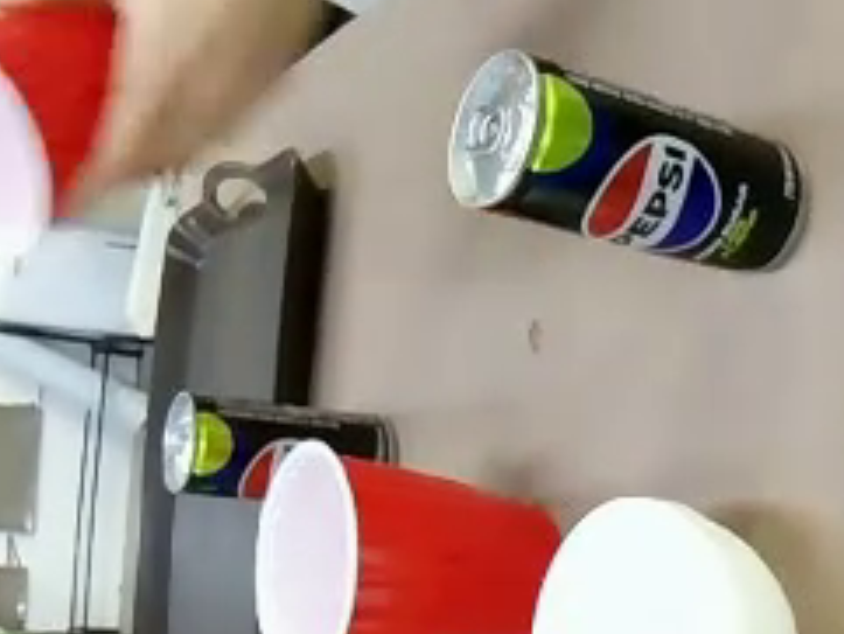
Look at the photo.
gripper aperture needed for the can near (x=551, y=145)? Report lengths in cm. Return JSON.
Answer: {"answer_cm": 4.5}
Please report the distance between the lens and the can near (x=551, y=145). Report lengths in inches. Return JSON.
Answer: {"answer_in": 14.4}
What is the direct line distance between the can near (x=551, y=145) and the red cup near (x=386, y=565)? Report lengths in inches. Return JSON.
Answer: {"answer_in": 6.9}
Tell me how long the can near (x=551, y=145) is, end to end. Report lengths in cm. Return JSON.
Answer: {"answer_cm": 12.0}
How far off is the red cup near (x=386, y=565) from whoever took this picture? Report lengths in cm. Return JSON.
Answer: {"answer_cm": 46.5}
